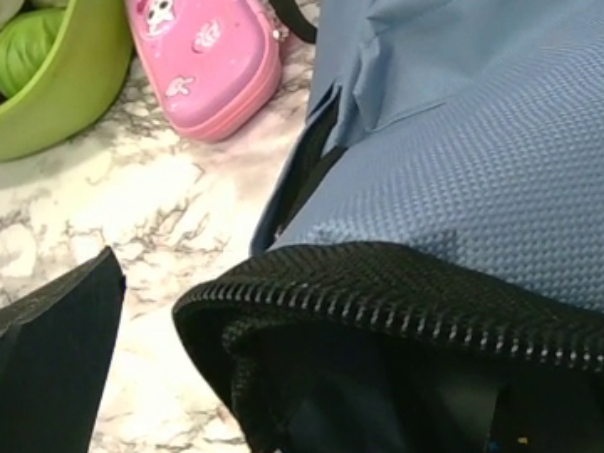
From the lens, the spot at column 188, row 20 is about 0.48 meters away.
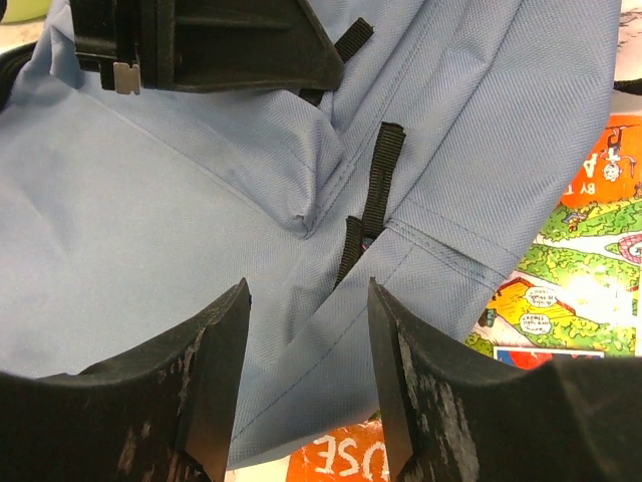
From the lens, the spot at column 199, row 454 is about 0.09 meters away.
